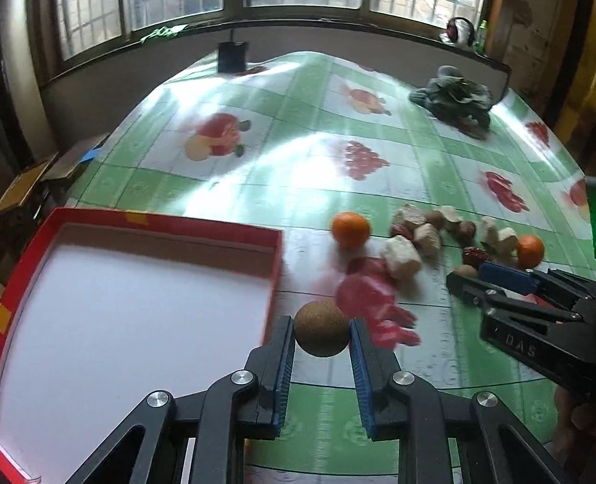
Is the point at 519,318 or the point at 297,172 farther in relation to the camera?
the point at 297,172

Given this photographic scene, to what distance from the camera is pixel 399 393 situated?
6.8 centimetres

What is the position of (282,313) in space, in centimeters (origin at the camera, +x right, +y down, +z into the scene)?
(-1.1, 5.1, 19.6)

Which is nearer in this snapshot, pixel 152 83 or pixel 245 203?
pixel 245 203

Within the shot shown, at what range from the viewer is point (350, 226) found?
0.222 m

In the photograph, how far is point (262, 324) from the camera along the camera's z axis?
187mm

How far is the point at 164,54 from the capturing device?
105.3 centimetres

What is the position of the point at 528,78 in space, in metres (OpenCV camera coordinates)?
(1.202, -0.922, 0.921)

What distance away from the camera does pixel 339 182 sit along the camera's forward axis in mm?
298

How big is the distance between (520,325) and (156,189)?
34.3 cm

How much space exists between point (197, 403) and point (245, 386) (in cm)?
1.6

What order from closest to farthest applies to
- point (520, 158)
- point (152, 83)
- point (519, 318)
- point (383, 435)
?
1. point (383, 435)
2. point (519, 318)
3. point (520, 158)
4. point (152, 83)

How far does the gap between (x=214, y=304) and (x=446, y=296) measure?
7.23 inches

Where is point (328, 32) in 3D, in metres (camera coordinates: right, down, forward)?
(0.111, -0.940, 0.992)

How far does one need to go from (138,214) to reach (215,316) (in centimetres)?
11.5

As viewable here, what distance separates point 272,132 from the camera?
0.357 meters

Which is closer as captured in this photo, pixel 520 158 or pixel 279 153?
pixel 279 153

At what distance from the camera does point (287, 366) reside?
9.0cm

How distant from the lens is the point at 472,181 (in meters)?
0.319

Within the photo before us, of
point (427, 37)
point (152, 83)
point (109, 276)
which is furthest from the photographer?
point (152, 83)

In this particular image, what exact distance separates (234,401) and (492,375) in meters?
0.195

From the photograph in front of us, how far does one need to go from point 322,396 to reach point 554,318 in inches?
5.96

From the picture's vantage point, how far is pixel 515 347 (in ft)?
0.339
